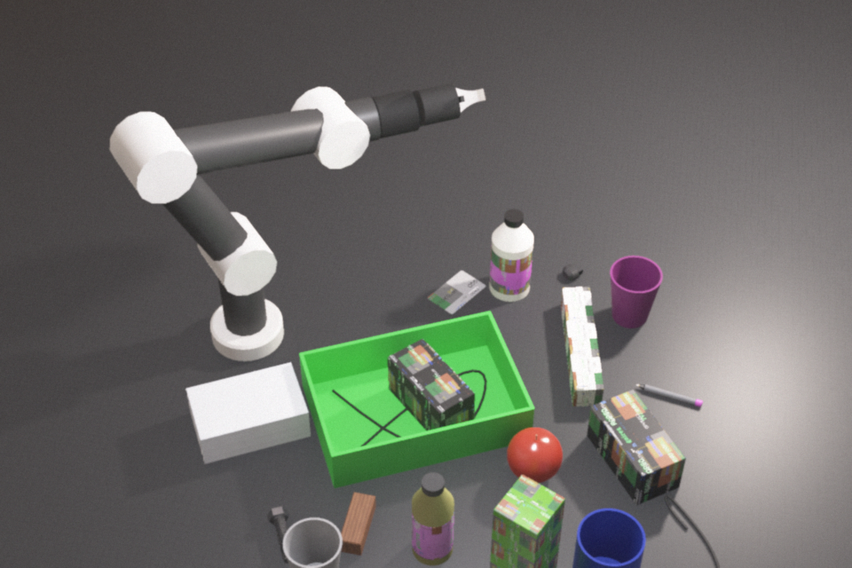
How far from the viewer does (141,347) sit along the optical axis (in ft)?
7.035

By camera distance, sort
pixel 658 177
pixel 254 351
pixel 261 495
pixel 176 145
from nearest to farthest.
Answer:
pixel 176 145 < pixel 261 495 < pixel 254 351 < pixel 658 177

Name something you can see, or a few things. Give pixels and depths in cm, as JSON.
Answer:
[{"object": "card", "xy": [456, 292], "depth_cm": 222.7}, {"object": "pen", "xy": [671, 395], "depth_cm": 206.6}]

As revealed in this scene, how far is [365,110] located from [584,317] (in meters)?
0.471

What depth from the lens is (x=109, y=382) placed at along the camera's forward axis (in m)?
2.094

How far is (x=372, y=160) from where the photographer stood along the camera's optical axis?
8.062ft

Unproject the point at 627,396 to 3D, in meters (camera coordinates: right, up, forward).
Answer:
(0.293, -0.163, 1.986)

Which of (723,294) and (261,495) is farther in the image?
(723,294)

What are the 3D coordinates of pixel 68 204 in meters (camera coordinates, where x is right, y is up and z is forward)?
(-0.621, 0.138, 2.374)

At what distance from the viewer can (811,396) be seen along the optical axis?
2077mm

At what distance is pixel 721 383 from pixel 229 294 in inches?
29.97

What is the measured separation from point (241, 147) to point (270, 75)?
768 millimetres

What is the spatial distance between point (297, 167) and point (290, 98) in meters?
0.200

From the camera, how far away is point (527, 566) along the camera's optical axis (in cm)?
170.4

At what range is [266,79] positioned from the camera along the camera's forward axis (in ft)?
8.601

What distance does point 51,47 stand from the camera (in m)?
2.692

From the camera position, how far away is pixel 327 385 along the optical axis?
208.7 centimetres

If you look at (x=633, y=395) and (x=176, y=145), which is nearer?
(x=176, y=145)
